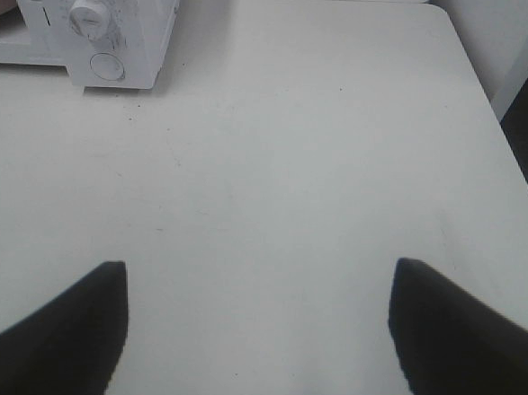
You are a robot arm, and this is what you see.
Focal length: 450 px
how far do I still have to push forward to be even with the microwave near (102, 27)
14.2in

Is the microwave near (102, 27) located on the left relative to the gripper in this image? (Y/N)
Y

